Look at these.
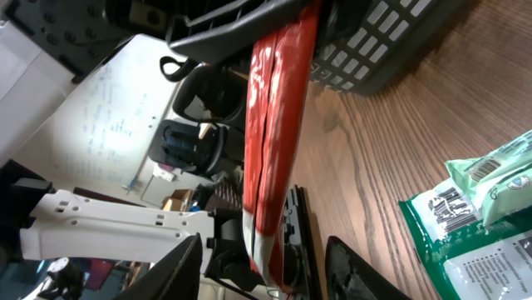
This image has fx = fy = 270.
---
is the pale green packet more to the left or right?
right
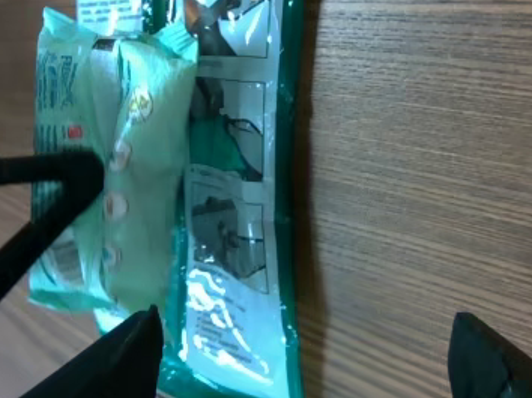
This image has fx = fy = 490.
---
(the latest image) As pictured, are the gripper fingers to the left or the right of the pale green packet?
right
